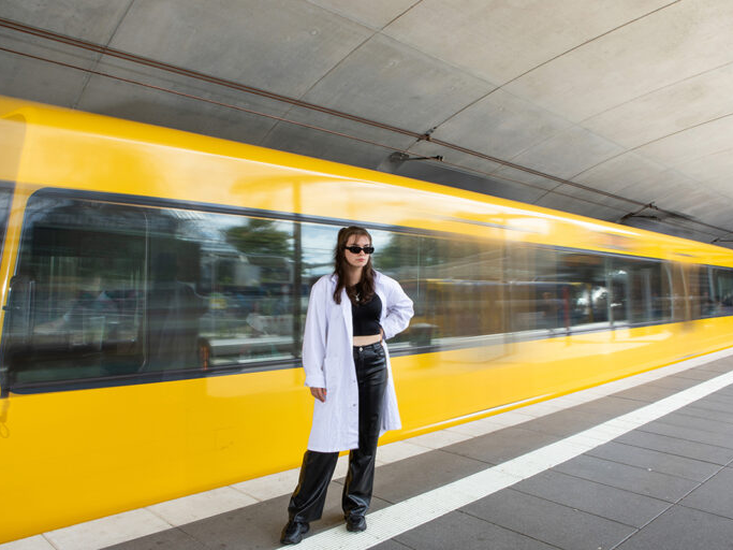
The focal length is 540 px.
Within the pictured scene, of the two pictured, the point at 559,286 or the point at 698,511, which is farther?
the point at 559,286

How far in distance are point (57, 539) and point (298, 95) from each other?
23.6ft

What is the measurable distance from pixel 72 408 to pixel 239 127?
692cm

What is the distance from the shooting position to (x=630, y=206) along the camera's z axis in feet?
58.8

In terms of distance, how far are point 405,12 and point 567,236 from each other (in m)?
3.69

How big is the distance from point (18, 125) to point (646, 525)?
14.2ft

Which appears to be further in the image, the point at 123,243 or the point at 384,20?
the point at 384,20

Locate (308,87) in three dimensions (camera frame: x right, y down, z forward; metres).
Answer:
(-0.92, -2.96, 8.52)

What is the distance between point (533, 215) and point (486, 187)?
19.2 feet

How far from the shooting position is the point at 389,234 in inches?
192

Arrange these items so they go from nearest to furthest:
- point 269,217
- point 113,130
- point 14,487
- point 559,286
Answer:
point 14,487, point 113,130, point 269,217, point 559,286

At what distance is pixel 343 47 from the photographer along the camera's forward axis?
7763mm

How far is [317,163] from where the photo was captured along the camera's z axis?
14.8 feet

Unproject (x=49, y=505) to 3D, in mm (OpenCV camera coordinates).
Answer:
(-1761, 1280, 2955)

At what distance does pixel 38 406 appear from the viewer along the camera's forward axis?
9.52 feet

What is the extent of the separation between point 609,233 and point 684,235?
1770 cm

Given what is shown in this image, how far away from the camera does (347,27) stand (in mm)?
7343

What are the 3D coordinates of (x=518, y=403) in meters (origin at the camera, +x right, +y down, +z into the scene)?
(1.79, 1.51, 6.44)

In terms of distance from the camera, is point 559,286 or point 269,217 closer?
point 269,217

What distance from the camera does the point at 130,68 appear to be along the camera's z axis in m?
7.21

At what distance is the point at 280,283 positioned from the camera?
4024mm

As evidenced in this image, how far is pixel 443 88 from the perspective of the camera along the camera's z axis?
9275 millimetres

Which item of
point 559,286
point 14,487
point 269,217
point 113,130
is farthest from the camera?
point 559,286
